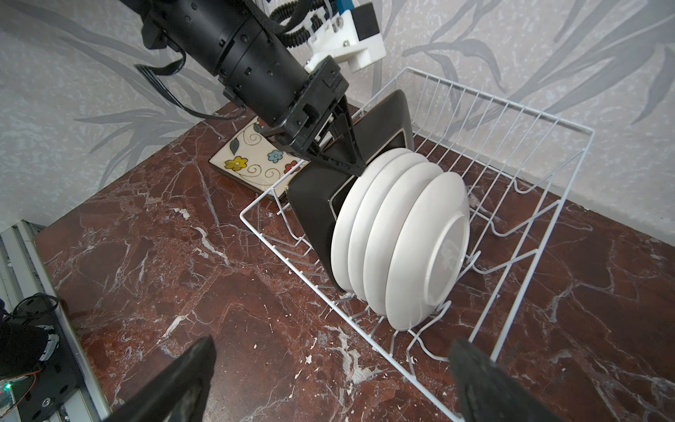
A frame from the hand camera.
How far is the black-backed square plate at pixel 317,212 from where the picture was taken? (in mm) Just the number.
253
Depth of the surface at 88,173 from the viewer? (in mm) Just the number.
573
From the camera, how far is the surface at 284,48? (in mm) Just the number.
196
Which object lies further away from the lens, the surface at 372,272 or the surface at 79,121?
surface at 79,121
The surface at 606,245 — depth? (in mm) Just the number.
393
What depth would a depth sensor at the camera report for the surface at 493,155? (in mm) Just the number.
512
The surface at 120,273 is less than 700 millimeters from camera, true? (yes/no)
yes
